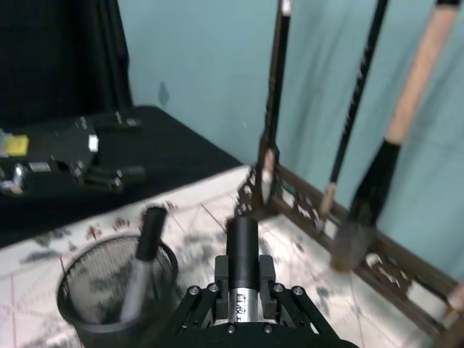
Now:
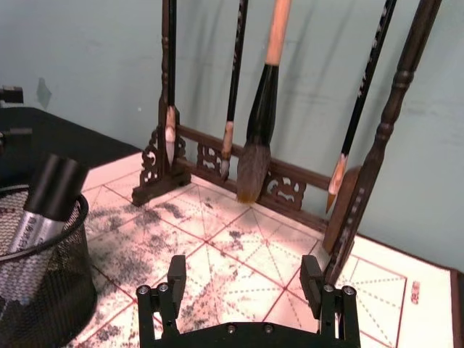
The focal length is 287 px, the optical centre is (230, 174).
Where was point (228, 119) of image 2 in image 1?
[331, 180]
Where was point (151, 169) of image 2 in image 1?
[246, 202]
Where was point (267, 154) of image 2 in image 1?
[371, 234]
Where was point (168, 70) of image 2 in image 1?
[272, 110]
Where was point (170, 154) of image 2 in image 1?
[265, 194]
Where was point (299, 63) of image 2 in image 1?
[436, 107]
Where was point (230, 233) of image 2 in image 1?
[318, 289]
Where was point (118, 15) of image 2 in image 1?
[232, 31]
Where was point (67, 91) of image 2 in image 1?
[182, 96]
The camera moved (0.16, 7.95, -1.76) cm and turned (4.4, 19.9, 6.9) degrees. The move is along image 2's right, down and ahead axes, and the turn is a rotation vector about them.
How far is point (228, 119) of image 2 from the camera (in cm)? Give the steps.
In image 1: (331, 180)
Lens distortion: small
Corrected for the turn = (331, 180) rotated by (-4.4, -19.9, -6.9) degrees = (229, 196)
Shift in y = 196 - 119 = 77 px
Pixels from centre = 196 - 174 = 22 px
Depth = (focal length × move down - pixels from centre × move ahead) / shift = (287 × 7.95 - 22 × (-1.76)) / 77 = (2281.65 - (-38.72)) / 77 = 2320.37 / 77 = 30.1 cm
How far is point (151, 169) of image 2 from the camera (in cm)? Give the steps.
In image 1: (246, 202)
Lens distortion: small
Corrected for the turn = (246, 202) rotated by (-4.4, -19.9, -6.9) degrees = (149, 230)
Shift in y = 230 - 169 = 61 px
Pixels from centre = 230 - 174 = 56 px
Depth = (focal length × move down - pixels from centre × move ahead) / shift = (287 × 7.95 - 56 × (-1.76)) / 61 = (2281.65 - (-98.56)) / 61 = 2380.21 / 61 = 39.0 cm
